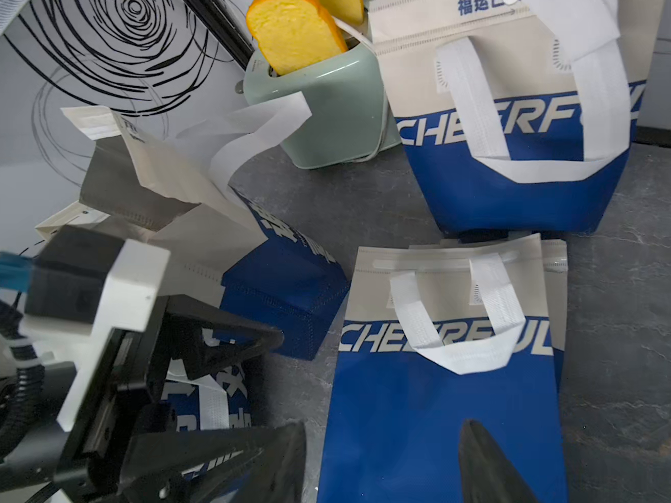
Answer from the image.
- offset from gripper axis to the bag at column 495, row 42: 74 mm to the right, 97 mm up
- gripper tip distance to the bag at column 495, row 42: 233 mm
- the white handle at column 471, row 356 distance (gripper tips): 189 mm
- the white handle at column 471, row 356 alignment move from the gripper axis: 68 mm to the right, 107 mm down
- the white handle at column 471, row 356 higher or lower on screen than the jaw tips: higher
